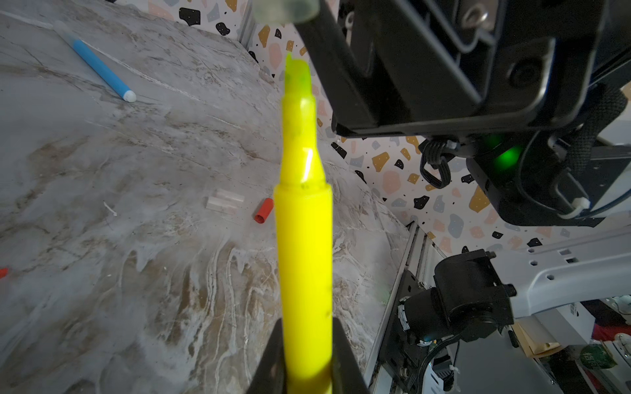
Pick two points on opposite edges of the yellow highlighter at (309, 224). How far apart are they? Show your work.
True size: about 1.3 cm
Edges: (276, 224), (332, 224)
Size in pixels = 332 - 276 = 56 px
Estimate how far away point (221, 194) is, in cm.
29.1
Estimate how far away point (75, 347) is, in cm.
15.7
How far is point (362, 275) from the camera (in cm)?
37.3
